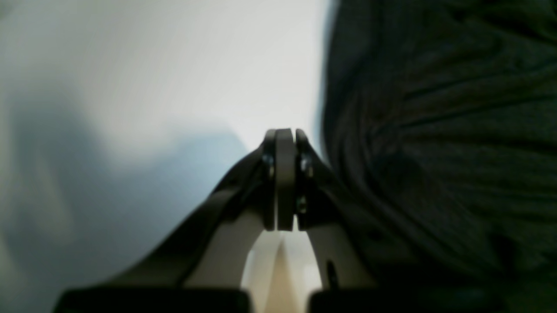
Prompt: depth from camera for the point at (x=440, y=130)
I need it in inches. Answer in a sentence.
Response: I'd estimate 6.0 inches.

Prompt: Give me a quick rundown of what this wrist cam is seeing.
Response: A dark, wrinkled piece of fabric lies on the right side of a smooth, pale surface. Black gripper fingers come up from the bottom edge with their tips near the middle of the view. The picture is blurry, and the left side has soft grey shadows or reflections.

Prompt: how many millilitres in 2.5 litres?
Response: 2,500 millilitres

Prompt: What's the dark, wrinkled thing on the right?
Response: It's a piece of dark fabric, possibly a garment.

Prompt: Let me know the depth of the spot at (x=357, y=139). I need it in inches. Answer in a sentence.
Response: I'd say 5.9 inches.

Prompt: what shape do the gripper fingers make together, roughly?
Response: A pointed, triangle-like shape

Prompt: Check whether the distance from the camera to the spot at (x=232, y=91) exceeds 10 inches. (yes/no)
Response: No.

